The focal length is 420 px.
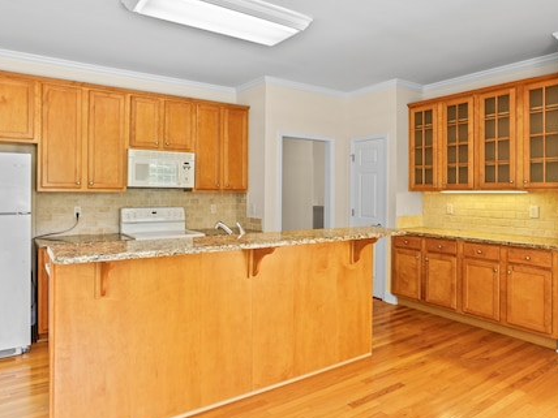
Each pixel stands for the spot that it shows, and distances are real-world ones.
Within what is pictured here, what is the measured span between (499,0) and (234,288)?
2.70m

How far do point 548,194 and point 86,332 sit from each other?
428cm

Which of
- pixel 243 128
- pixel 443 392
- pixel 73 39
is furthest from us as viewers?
pixel 243 128

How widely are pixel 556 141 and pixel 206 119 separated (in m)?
3.47

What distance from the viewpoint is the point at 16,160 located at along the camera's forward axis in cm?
335

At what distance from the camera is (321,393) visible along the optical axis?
279 centimetres

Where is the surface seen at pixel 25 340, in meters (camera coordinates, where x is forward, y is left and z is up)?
(3.40, 2.10, -1.09)

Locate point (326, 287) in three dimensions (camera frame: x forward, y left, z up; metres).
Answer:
(3.11, -0.35, -0.58)

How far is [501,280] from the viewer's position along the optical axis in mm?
4004

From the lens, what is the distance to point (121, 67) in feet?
14.4

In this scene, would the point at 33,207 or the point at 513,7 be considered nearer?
the point at 513,7

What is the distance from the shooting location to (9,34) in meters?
3.46

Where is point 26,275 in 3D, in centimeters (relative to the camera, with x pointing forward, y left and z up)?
(341, 210, -55)

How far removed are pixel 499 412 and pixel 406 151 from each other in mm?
3172

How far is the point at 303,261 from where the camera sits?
9.74ft

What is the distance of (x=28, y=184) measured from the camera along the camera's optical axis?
340 cm

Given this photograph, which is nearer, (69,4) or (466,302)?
(69,4)

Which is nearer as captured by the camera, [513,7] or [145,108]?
[513,7]

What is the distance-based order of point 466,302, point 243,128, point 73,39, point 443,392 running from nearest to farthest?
point 443,392 → point 73,39 → point 466,302 → point 243,128

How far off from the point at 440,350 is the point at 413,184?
6.89 ft

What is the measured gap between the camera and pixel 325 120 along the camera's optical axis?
214 inches

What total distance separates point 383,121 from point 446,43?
4.59ft

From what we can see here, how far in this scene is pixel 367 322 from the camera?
3.40m
